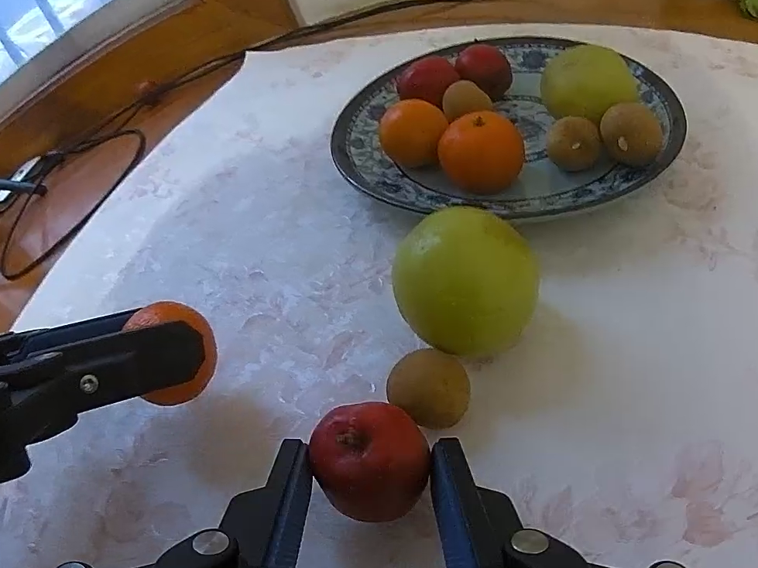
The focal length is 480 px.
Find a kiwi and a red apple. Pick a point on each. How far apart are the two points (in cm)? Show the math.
Kiwi: at (429, 388), depth ≈ 13.2 cm
Red apple: at (368, 465), depth ≈ 10.6 cm
Offset in the image plane ≈ 2.3 cm
Depth offset = 13.2 − 10.6 = 2.6 cm
Straight-line distance = √(offset in the image plane² + depth offset²) = √(2.3² + 2.6²) = 3.5 cm
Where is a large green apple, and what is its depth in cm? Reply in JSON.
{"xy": [466, 291], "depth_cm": 12.7}
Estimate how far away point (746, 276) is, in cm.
13.6
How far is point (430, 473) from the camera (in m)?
0.115
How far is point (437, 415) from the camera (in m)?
0.132
